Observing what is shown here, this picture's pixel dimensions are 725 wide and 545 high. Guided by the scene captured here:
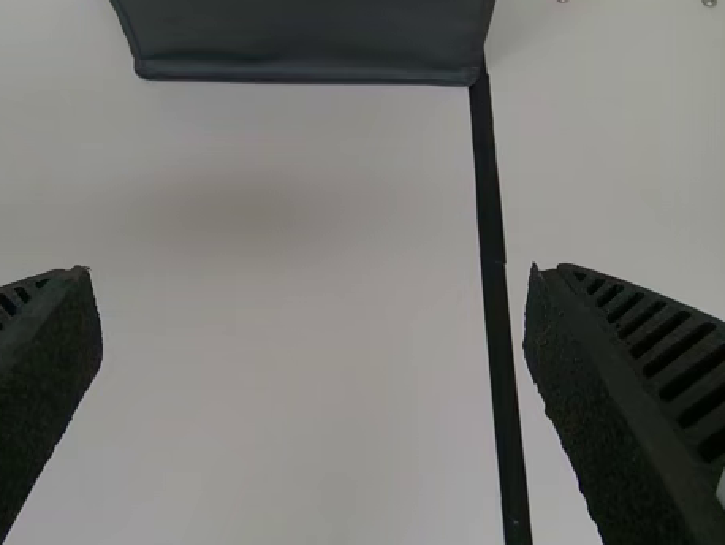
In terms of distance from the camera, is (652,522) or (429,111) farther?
(429,111)

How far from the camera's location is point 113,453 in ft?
1.363

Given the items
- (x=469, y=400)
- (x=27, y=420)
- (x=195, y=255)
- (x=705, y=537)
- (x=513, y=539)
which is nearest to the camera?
(x=705, y=537)

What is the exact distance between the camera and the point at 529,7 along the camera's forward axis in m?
0.567

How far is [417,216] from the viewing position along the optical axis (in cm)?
48.5

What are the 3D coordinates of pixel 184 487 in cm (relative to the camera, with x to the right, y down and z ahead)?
(-11.6, 13.9, 40.9)

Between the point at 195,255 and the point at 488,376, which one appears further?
the point at 195,255

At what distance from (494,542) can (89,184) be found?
396 mm

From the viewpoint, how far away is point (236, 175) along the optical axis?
0.496 m

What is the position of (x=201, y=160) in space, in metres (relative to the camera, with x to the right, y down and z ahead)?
(-0.130, -0.091, 0.500)

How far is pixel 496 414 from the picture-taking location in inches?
16.93

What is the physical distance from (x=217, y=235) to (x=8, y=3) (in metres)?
0.321

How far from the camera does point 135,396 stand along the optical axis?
0.429 metres

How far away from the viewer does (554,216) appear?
1.596 ft

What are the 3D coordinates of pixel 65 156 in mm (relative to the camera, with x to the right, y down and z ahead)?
(-243, -95, 499)

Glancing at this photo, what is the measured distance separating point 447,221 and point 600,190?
0.128 meters

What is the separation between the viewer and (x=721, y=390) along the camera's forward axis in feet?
0.258

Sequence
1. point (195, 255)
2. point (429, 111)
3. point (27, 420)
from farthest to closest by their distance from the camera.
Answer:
point (429, 111) → point (195, 255) → point (27, 420)

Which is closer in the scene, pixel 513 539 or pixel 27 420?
pixel 27 420

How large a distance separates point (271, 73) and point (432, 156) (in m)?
0.155

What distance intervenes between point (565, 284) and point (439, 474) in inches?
13.25

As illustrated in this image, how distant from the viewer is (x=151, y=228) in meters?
0.477

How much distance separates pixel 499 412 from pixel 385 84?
286mm
